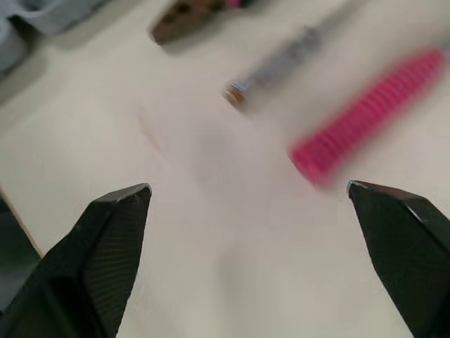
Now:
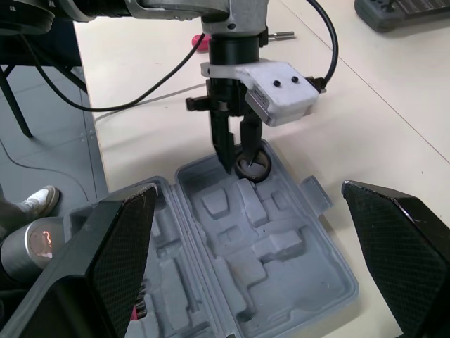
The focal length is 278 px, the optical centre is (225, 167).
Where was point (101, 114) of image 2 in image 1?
out of view
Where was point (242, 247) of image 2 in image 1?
out of view
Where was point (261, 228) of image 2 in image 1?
out of view
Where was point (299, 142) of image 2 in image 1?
out of view
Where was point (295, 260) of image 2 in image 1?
out of view
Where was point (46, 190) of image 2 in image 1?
out of view
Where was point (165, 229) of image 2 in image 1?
out of view
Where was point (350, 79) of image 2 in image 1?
out of view
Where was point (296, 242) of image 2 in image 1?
out of view
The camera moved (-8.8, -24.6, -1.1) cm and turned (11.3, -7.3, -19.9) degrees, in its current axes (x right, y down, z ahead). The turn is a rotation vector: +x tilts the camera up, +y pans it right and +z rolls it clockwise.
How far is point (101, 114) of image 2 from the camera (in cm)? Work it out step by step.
Same point in image 1: out of view, so can't triangulate
Depth by eye ~ 40.5 cm
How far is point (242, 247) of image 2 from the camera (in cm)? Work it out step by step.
Same point in image 1: out of view, so can't triangulate
Depth by eye ~ 28.1 cm
